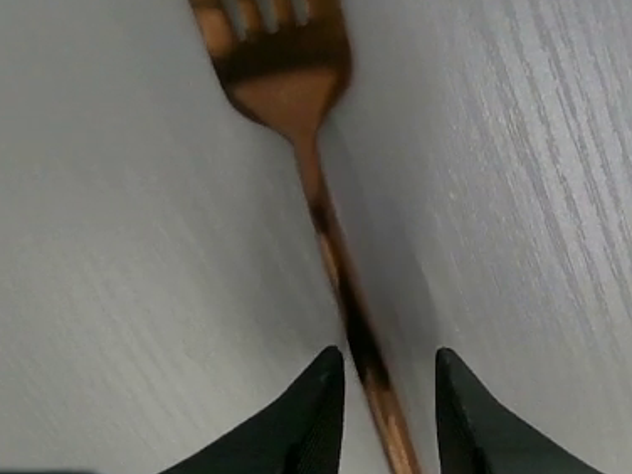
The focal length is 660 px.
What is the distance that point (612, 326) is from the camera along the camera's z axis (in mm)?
148

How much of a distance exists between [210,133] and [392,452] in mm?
89

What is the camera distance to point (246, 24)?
126mm

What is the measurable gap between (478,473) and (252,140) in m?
0.09

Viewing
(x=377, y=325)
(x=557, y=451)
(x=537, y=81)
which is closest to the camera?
(x=557, y=451)

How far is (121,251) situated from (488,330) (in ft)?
0.28

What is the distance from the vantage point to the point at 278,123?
0.13 metres

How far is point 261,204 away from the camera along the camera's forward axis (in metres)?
0.14

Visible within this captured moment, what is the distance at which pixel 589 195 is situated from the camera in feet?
0.45

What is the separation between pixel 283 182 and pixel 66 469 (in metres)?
0.10

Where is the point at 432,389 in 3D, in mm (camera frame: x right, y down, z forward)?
(29, 37, 157)

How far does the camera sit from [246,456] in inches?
3.25

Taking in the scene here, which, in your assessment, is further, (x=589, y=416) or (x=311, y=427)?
(x=589, y=416)

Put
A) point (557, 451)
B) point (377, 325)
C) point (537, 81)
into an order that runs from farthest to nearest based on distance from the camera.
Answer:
point (377, 325) → point (537, 81) → point (557, 451)

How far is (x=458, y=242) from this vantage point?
5.64 inches

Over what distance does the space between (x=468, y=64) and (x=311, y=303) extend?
0.205ft

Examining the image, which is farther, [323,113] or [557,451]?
[323,113]

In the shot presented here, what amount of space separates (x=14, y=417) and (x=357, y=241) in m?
0.10

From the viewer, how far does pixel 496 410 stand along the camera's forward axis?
0.321ft

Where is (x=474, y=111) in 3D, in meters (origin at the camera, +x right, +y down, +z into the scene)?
(0.032, -0.025, 0.132)

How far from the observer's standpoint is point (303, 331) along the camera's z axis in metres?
0.16

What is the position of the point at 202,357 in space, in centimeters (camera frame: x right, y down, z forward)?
(-2.7, 2.9, 16.1)
